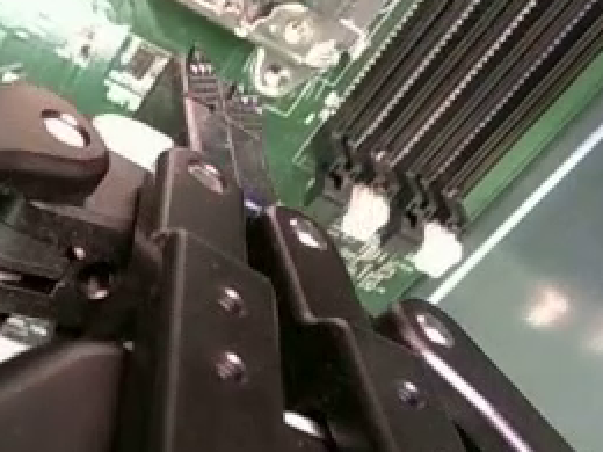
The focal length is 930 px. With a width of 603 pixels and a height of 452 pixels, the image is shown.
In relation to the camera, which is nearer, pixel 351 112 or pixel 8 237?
pixel 8 237

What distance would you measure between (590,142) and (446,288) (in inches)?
1.79

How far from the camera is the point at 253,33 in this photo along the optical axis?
0.609 ft

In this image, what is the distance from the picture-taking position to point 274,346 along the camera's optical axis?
0.10 m

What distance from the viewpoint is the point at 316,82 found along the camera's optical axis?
201 mm

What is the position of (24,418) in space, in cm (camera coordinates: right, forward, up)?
(-2.4, 7.6, -1.6)

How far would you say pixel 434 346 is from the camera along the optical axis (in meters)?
0.13

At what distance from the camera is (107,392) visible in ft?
0.28

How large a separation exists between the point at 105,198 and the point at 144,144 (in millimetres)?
25

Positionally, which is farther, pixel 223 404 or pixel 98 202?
pixel 98 202

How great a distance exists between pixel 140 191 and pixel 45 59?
0.226 ft

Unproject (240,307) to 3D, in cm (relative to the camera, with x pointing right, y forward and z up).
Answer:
(-0.7, 10.2, -0.9)

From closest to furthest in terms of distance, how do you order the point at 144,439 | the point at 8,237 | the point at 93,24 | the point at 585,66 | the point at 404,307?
1. the point at 144,439
2. the point at 8,237
3. the point at 404,307
4. the point at 93,24
5. the point at 585,66

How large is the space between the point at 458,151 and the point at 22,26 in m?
0.10

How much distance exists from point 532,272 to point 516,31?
0.05 metres

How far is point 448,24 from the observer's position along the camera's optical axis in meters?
0.20

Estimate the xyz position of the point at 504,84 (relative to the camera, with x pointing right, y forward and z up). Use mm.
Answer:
(41, 206, 29)

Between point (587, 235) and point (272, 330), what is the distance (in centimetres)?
11.6

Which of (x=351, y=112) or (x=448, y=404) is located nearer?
(x=448, y=404)

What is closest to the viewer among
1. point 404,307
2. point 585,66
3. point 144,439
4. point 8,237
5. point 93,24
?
point 144,439

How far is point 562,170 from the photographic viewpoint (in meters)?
0.22

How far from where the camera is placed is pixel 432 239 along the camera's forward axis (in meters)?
0.21

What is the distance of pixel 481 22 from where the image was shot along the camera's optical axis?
0.20 m
